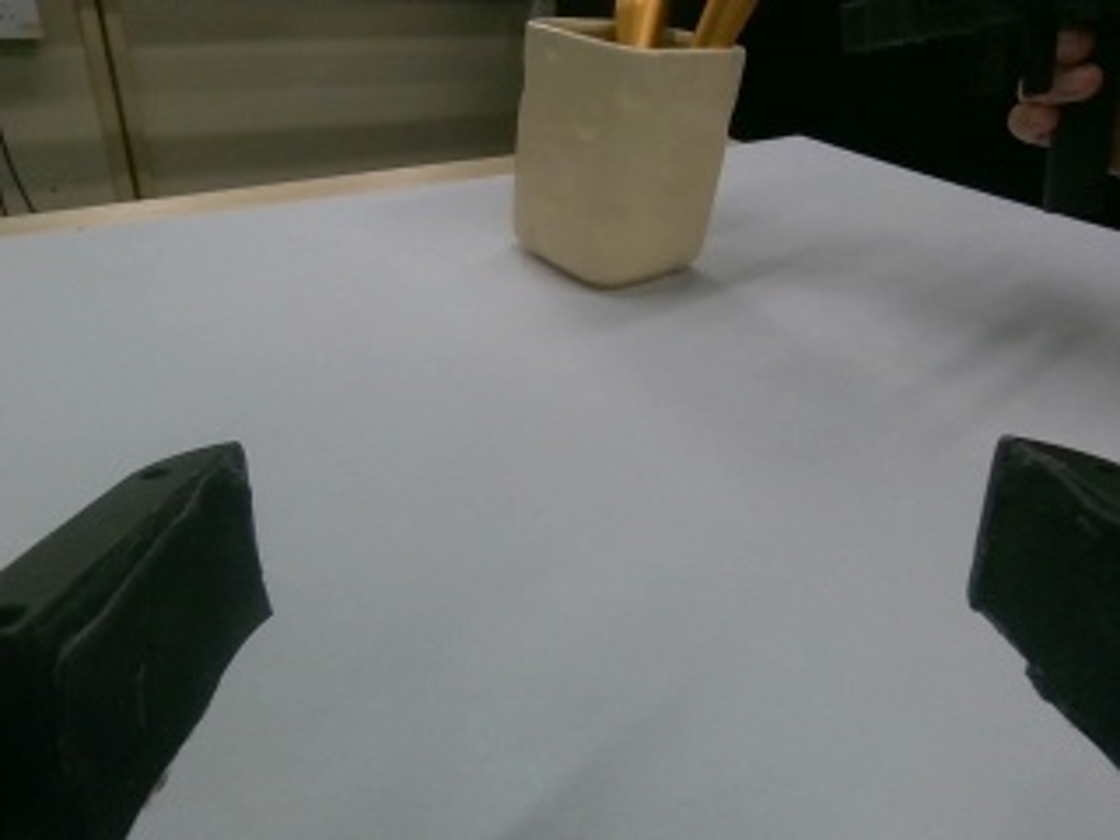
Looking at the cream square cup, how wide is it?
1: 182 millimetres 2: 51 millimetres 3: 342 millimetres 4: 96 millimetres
4
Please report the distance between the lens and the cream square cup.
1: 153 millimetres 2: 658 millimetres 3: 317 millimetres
3
